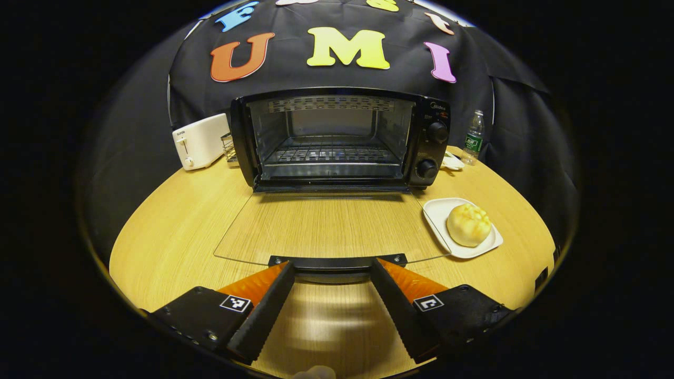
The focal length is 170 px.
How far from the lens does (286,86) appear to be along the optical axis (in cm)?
46.6

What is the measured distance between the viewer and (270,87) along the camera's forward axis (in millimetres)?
459

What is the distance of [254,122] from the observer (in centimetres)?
21.2

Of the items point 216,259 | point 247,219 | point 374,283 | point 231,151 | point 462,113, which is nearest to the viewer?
point 374,283

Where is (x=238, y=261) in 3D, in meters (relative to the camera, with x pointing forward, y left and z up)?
(0.169, 0.121, -0.097)

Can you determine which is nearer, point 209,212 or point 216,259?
point 216,259

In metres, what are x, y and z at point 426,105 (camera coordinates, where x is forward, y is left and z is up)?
(0.174, -0.123, 0.135)

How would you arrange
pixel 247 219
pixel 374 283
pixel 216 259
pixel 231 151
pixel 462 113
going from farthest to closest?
pixel 462 113 → pixel 231 151 → pixel 247 219 → pixel 216 259 → pixel 374 283

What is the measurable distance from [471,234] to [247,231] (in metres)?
0.308

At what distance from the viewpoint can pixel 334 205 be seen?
25.9cm

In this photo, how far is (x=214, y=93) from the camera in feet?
1.392

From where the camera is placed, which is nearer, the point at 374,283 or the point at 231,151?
the point at 374,283

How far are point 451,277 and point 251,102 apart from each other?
0.362 metres

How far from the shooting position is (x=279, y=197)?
0.903 ft

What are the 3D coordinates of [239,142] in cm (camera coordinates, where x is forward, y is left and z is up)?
(21.3, 14.4, 8.7)

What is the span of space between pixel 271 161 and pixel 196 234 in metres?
0.197

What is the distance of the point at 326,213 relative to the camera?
0.243 meters

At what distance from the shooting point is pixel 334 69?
1.444 feet

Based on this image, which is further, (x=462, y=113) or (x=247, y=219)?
(x=462, y=113)

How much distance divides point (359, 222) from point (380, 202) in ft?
0.201

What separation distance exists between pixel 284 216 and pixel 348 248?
108mm

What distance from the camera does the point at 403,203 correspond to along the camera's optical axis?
10.23 inches

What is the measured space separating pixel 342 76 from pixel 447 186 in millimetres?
528
